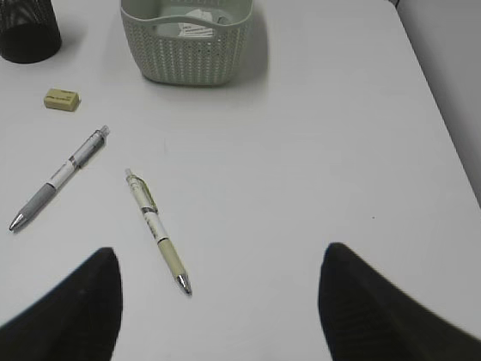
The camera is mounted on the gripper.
Question: If the grey pen at x=94, y=142 slid sideways at a constant speed, which way, right or left, would get it out of the photo later?
Answer: right

Question: Could the gripper sweep through the whole right half of the photo and hit the grey pen at x=94, y=142?
Answer: no

